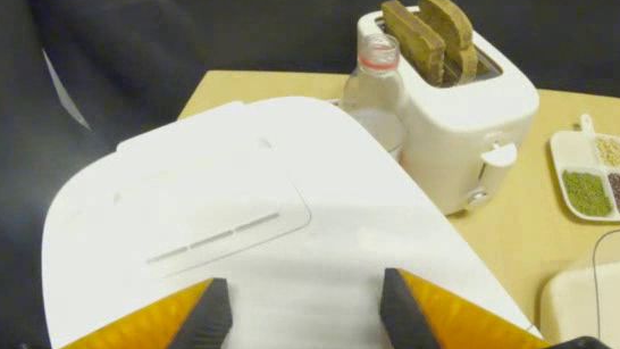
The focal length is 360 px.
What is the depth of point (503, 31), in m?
0.60
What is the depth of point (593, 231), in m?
0.36
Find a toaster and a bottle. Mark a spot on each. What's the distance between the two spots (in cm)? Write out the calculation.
Toaster: at (468, 119), depth ≈ 33.2 cm
Bottle: at (373, 85), depth ≈ 36.7 cm
Difference in the image plane ≈ 9.9 cm
Depth difference = 36.7 - 33.2 = 3.5 cm
Total distance = √(difference in the image plane² + depth difference²) = √(9.9² + 3.5²) = 10.5 cm
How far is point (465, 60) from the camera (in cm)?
38.2
